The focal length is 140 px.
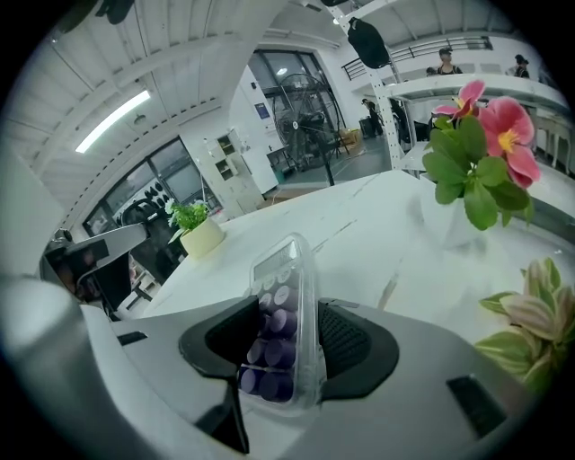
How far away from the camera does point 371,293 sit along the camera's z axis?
112 millimetres

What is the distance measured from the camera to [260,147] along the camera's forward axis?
9.061 ft

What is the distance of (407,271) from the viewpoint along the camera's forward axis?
0.355ft

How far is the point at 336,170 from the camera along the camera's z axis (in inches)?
87.43

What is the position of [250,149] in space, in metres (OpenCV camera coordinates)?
(-0.858, -1.847, 2.708)

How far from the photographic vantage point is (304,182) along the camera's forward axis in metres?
2.37

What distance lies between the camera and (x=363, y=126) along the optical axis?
167.38 inches

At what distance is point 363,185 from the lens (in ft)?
0.91

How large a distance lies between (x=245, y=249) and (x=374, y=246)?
23.1cm

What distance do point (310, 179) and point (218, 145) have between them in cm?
200.8

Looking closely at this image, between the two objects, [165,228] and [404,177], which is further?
[165,228]

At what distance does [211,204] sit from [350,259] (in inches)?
141.52

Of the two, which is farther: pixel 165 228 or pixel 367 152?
pixel 367 152

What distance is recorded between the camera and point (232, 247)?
12.08 inches

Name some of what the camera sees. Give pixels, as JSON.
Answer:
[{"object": "calculator", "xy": [278, 305]}]

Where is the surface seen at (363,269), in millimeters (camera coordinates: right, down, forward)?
(83, 41, 136)

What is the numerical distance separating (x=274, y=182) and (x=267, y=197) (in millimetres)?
408

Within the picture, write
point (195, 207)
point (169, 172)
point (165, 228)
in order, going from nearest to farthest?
point (195, 207), point (165, 228), point (169, 172)
